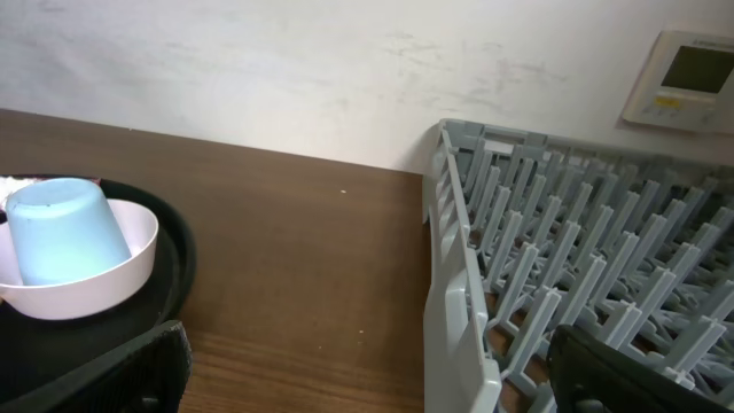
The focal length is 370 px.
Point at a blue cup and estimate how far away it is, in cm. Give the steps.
Pixel: (70, 244)
Edges: (54, 179), (79, 278)
Size in pixels = sqrt((79 - 54)^2 + (278 - 179)^2) = 102 px
Actual size: about 7.6 cm
Depth = focal length * actual size / size in pixels = 370 * 7.6 / 102 = 27.6 cm
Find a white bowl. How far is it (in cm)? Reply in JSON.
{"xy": [70, 299], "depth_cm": 26.1}
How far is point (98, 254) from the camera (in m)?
0.272
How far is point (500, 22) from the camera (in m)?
0.505
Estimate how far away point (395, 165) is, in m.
0.618
